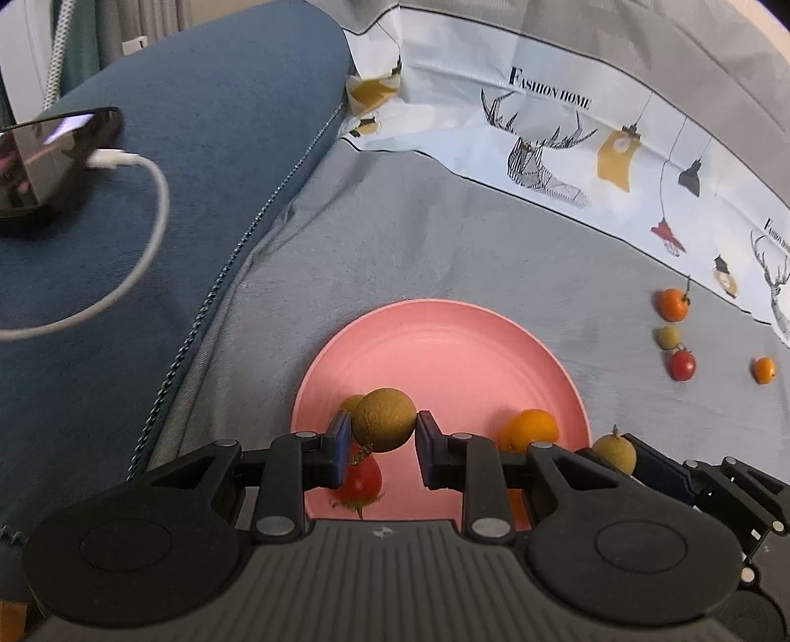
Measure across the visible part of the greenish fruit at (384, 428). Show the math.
Actual span ≈ 2.5 cm
Edges: (384, 388), (384, 452)
Span in pixels = 452 - 388 = 64 px
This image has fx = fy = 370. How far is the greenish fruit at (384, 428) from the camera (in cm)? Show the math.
Distance = focal length × actual span / span in pixels = 370 × 2.5 / 64 = 14.5 cm
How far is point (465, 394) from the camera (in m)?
0.244
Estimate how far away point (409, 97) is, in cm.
44.7
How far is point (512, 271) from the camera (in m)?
0.327
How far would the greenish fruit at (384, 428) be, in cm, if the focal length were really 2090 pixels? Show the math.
Distance = focal length × actual span / span in pixels = 2090 × 2.5 / 64 = 81.6 cm
